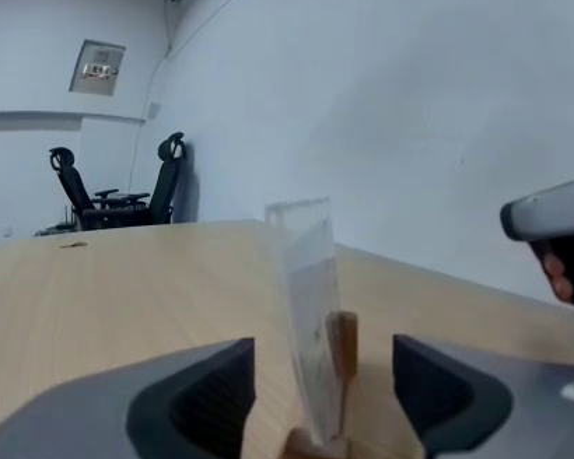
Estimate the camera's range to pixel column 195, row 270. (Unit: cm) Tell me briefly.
Looking through the camera, pixel column 195, row 270 is about 33.2 centimetres away.
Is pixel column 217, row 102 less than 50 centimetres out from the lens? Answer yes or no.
no
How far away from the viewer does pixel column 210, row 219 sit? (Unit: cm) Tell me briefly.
Measured from the camera, pixel column 210, row 219 is 109.7 centimetres away.
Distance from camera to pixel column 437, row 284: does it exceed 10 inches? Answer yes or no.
yes
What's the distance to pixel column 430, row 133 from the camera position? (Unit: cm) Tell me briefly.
The distance from the camera to pixel column 430, row 133 is 39.4 centimetres.
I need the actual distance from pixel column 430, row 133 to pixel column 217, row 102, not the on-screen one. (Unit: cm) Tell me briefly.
Going straight from pixel column 430, row 133 to pixel column 217, row 102 covers 103.1 centimetres.
